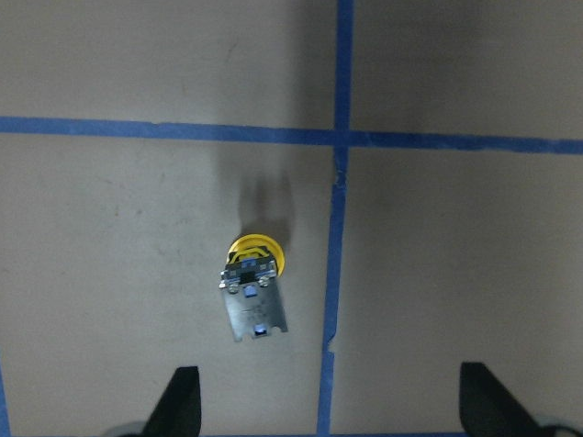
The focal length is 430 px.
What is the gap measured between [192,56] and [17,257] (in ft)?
0.579

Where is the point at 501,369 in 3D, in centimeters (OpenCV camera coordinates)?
(16.6, 12.0, 33.5)

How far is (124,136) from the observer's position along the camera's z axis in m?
0.269

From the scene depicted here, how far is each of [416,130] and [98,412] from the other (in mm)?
308

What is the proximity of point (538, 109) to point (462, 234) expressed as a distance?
9.6 cm

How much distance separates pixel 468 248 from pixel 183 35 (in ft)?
0.780

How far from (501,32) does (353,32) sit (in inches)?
3.72

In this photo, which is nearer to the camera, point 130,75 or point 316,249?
point 130,75

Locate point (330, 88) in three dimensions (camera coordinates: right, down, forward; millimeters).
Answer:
(24, -82, 269)

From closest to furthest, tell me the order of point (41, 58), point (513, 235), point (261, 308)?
point (261, 308) → point (41, 58) → point (513, 235)

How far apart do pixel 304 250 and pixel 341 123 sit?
0.089 metres

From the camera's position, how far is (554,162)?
11.51 inches

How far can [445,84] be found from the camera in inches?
10.77

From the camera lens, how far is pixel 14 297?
0.958 feet

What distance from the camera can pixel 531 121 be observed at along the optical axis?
283mm

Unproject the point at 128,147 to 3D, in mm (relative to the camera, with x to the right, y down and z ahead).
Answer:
(-104, -45, 271)

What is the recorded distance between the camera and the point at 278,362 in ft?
1.049

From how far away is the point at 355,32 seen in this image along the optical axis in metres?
0.262

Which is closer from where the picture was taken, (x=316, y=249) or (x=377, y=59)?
(x=377, y=59)

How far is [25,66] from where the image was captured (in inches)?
10.01

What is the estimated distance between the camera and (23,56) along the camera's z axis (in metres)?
0.253

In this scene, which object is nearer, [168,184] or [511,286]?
[168,184]

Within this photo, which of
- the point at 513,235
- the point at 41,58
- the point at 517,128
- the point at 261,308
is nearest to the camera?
the point at 261,308
